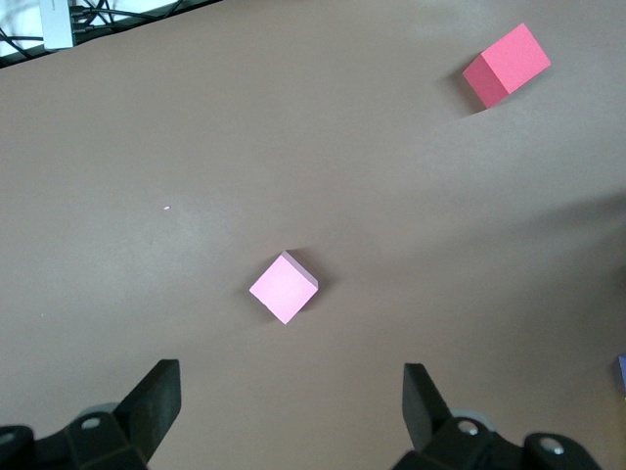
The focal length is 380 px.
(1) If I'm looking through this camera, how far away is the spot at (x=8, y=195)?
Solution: About 52.0 cm.
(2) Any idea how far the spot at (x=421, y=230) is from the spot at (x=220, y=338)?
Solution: About 31.4 cm.
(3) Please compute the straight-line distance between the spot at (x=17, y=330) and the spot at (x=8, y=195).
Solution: About 19.0 cm.
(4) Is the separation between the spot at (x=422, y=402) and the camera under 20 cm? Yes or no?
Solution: Yes.
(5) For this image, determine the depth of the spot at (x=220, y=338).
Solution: About 52.8 cm.
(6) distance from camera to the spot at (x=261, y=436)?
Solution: About 53.6 cm.
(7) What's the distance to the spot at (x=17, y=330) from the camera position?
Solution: About 53.1 cm.
